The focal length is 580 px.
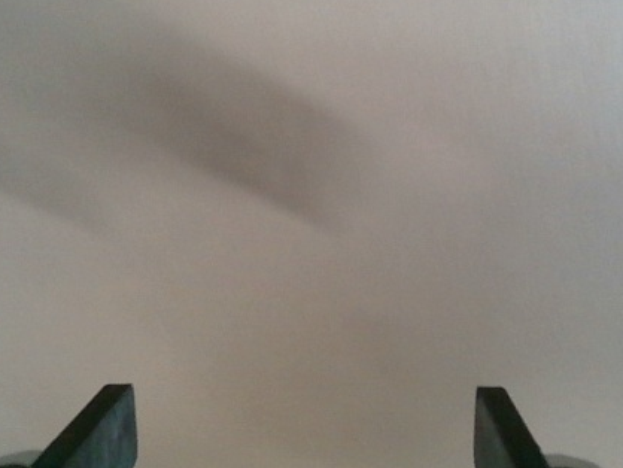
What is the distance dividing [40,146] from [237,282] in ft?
0.309

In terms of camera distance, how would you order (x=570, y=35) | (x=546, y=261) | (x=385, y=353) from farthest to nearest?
(x=385, y=353) > (x=546, y=261) > (x=570, y=35)

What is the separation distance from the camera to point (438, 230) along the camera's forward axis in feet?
0.775

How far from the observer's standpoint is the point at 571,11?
0.628 ft

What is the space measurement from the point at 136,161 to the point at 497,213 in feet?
0.474

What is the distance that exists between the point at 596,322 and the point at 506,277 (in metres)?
0.052

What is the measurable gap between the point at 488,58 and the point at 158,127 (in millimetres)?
124

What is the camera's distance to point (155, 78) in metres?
0.208

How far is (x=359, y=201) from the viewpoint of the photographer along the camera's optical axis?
23.1 cm

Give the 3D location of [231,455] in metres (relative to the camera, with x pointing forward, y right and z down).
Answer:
(0.306, -0.041, 0.114)

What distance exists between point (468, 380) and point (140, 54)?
20.4cm

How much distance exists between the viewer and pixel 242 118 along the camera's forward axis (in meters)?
0.215

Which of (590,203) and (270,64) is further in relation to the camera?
(590,203)

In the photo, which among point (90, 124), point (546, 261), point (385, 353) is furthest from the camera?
point (385, 353)

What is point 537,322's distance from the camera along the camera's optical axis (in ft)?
0.848

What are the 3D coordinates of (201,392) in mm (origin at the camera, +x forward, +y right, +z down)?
(285, -52, 76)

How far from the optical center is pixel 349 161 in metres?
0.222

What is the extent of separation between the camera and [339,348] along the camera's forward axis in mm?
269

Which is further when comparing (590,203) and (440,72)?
(590,203)

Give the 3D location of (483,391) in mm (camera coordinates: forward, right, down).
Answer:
(147, 44, 40)

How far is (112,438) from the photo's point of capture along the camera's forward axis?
141 mm

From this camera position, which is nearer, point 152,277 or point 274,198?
point 274,198

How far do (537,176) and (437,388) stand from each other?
116mm
